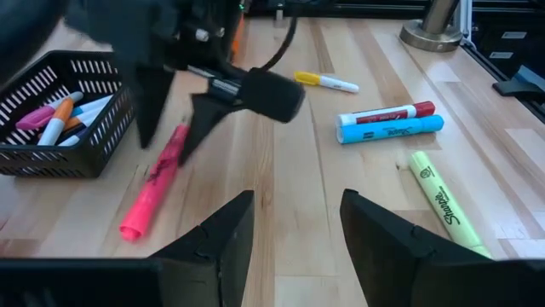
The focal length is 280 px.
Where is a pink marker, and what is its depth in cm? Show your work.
Location: (155, 182)
Edge pixels: (148, 178), (167, 188)
Apparent size = √((167 − 148)² + (188 − 178)²) = 21 px
True size ≈ 1.8 cm
Distance from the camera = focal length × true size / apparent size = 280 × 1.8 / 21 = 24.0 cm
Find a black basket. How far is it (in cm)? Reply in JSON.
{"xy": [64, 159], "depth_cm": 22.0}
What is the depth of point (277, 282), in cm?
19.1
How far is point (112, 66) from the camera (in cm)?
31.1
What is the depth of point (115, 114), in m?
0.258
